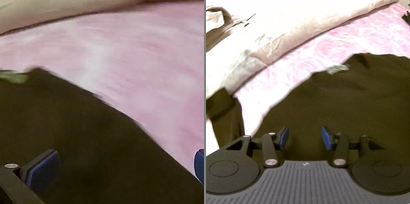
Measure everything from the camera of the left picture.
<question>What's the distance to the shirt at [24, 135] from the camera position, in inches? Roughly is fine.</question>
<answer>Around 13 in</answer>
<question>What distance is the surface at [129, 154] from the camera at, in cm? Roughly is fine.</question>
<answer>Around 27 cm</answer>
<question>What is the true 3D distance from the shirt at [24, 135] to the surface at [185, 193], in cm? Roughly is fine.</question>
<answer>Around 22 cm</answer>
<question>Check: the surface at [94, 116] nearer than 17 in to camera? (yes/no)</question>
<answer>Yes</answer>
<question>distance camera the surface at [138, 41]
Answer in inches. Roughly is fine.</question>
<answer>Around 15 in</answer>
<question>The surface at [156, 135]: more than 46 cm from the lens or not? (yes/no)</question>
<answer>No</answer>
